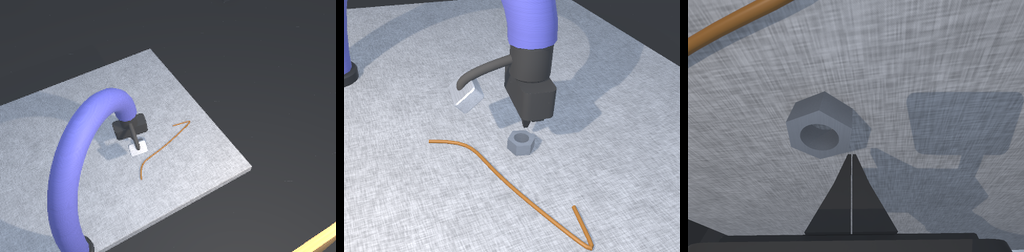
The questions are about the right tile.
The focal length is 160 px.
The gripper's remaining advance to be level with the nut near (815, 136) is 1.6 centimetres.
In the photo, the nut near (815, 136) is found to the left of the gripper.
